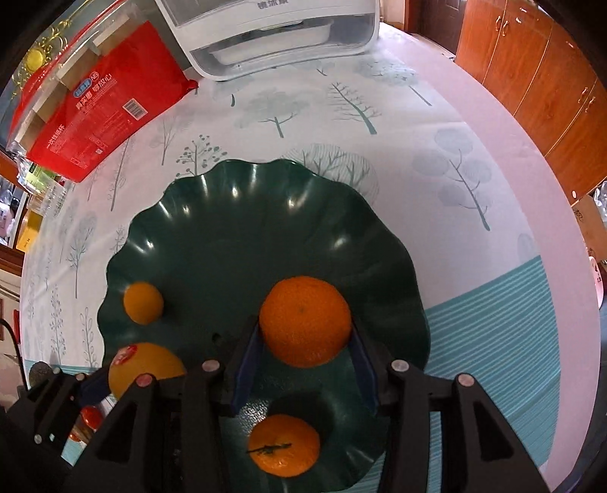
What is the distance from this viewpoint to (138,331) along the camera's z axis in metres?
0.145

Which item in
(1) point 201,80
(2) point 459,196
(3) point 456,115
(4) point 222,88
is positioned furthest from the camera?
(1) point 201,80

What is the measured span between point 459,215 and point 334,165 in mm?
102

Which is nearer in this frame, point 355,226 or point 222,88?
point 355,226

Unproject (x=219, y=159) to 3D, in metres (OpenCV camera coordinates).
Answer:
(-0.078, -0.093, 0.189)

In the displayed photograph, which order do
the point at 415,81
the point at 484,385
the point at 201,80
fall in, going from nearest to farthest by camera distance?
the point at 484,385, the point at 415,81, the point at 201,80

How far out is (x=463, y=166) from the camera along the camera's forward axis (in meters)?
0.151

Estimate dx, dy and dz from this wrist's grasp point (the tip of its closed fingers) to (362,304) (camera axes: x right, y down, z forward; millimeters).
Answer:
(30, -13, -7)

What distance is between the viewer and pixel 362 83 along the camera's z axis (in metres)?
0.193

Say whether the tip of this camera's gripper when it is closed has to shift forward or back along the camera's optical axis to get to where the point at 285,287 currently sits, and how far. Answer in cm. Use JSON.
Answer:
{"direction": "back", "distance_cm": 1.9}

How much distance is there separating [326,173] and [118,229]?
22.6cm

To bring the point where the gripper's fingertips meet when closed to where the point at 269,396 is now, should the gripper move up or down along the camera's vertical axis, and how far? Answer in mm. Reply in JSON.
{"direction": "down", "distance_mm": 46}

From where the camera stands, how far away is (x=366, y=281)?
12.3 centimetres

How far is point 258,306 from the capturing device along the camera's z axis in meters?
0.138

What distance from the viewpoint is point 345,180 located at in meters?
0.161

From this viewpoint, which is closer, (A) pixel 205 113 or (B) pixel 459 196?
(B) pixel 459 196

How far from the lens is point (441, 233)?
140 mm

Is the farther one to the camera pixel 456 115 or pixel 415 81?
pixel 415 81

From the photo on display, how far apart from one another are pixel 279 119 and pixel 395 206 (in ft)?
0.447

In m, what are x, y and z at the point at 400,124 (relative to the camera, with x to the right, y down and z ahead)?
(0.086, -0.123, 0.170)

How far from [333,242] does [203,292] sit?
0.305 ft

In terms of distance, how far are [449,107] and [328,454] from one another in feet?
1.039

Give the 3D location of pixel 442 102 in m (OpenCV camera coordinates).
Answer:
(0.149, -0.172, 0.173)

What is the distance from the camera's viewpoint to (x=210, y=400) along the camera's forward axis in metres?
0.061

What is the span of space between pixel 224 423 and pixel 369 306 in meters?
0.123

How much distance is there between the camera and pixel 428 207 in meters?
0.147

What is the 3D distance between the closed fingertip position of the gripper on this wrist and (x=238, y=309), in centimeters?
4.4
